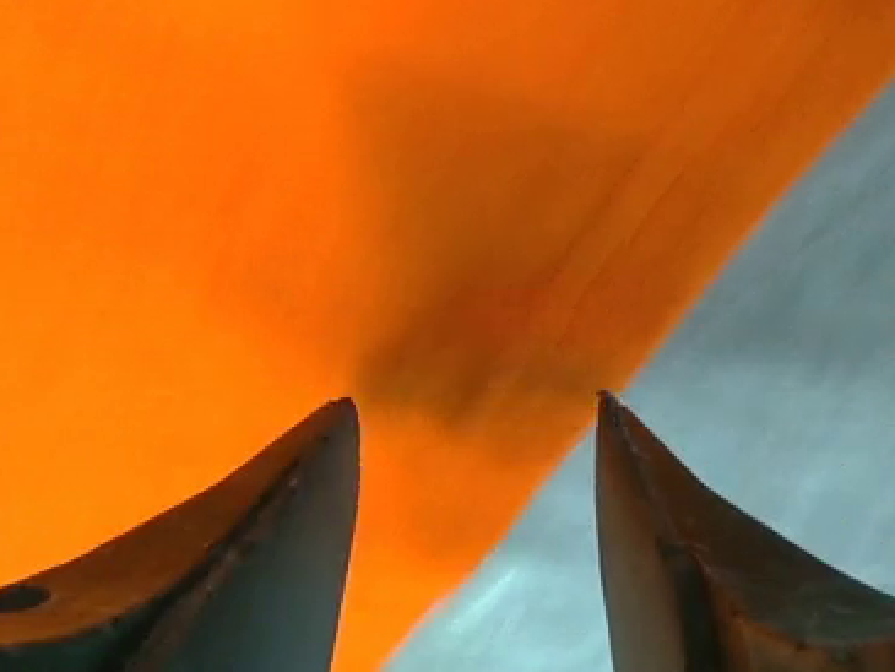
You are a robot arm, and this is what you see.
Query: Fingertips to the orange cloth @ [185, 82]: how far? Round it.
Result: I'd put it at 0.06 m.
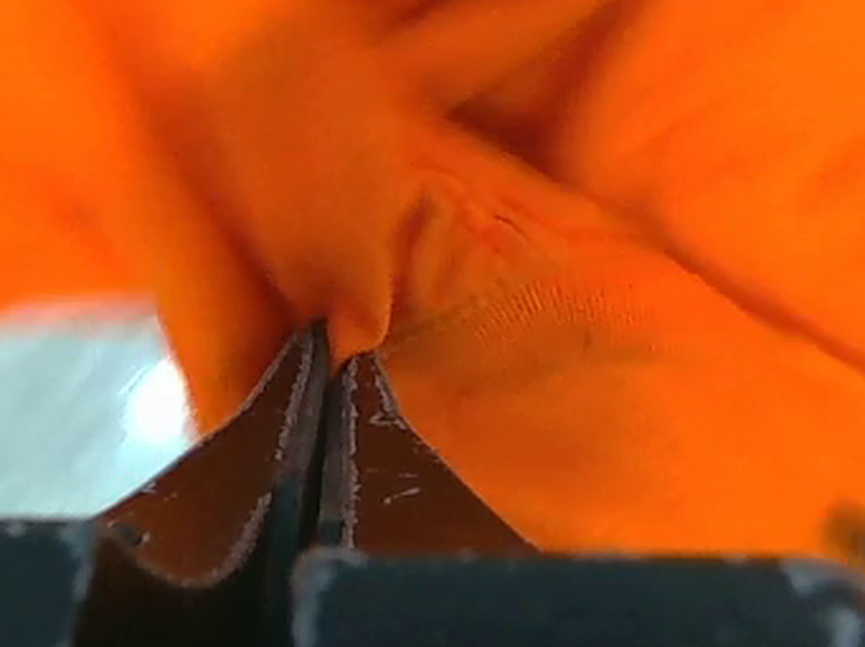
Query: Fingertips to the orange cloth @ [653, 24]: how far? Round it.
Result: I'd put it at 0.08 m.
